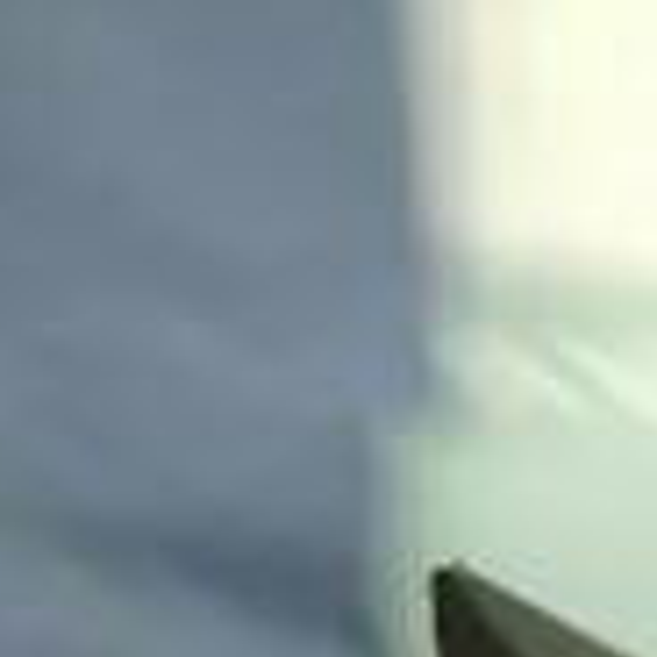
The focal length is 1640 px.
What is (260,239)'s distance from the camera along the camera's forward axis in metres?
0.25

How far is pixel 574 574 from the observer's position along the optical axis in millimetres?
269

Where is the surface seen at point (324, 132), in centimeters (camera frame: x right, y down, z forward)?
(-0.1, -2.8, 23.8)

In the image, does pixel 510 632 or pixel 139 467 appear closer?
pixel 510 632

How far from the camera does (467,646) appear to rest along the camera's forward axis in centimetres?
18.6

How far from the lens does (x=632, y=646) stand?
10.84 inches

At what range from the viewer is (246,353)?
26.4 cm

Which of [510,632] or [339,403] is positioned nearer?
[510,632]

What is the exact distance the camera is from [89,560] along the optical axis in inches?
11.87

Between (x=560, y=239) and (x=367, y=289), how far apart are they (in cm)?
3.1

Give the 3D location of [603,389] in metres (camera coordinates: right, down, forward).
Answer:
(0.040, 0.009, 0.248)

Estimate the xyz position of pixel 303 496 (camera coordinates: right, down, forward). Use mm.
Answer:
(-4, 28, 278)

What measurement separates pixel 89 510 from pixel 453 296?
0.283ft

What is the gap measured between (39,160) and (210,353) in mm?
42

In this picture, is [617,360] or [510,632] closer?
[510,632]

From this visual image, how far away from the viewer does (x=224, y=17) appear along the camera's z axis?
232 millimetres

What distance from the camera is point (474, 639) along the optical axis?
0.600ft

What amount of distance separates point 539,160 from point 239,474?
8.1 cm

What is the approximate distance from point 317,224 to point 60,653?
118 mm

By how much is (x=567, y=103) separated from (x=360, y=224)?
0.04 meters

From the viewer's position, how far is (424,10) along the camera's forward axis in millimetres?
223
